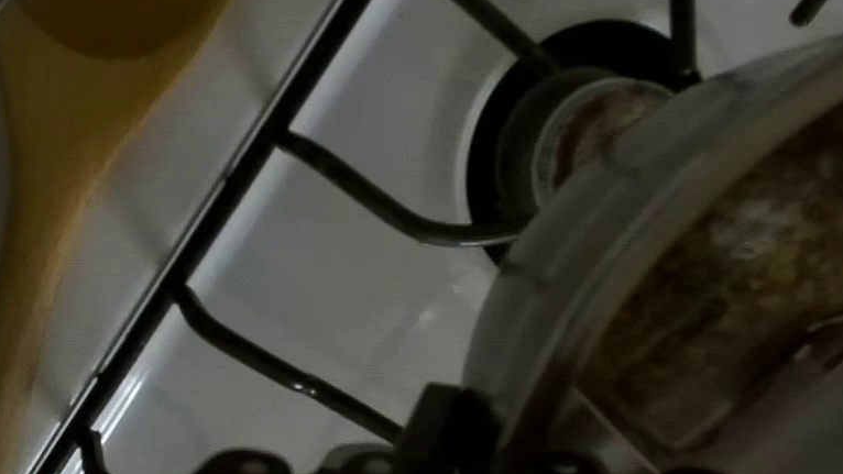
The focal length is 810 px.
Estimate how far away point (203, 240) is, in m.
0.247
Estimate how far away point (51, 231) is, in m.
0.221
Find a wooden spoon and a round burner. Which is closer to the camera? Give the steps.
Wooden spoon: pixel (102, 28), depth ≈ 20.6 cm
Round burner: pixel (616, 77), depth ≈ 28.1 cm
Comparison: 20.6 < 28.1
Closer: wooden spoon
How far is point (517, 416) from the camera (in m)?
0.132
